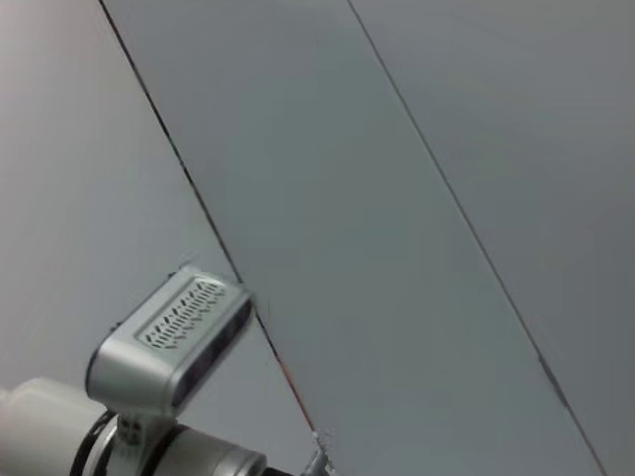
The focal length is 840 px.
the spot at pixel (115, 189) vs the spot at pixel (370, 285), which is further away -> The spot at pixel (115, 189).
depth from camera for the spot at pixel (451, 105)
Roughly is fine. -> 70 cm.
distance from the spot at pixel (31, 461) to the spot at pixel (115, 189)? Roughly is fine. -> 60 cm.
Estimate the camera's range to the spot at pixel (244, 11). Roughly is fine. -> 89 cm.
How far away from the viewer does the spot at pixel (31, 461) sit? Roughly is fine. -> 48 cm.
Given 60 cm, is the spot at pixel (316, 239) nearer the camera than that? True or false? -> False.
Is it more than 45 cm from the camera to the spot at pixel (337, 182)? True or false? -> True.
